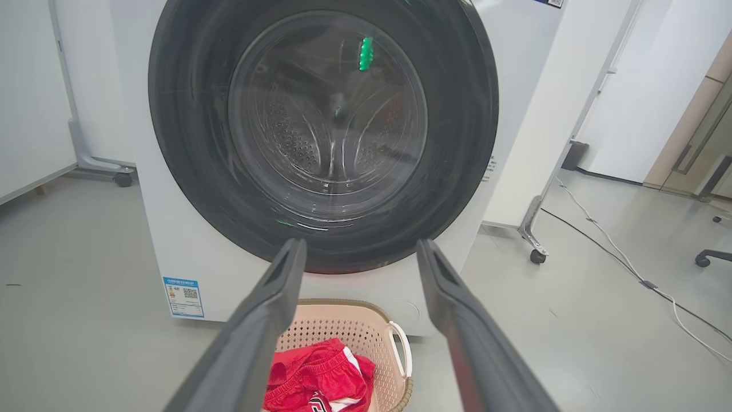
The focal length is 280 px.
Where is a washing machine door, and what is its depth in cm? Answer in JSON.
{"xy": [323, 131], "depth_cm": 44.8}
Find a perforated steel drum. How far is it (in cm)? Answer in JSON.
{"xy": [297, 143], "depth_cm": 45.7}
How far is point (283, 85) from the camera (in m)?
0.408
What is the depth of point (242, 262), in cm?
50.7
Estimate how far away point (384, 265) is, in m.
0.505
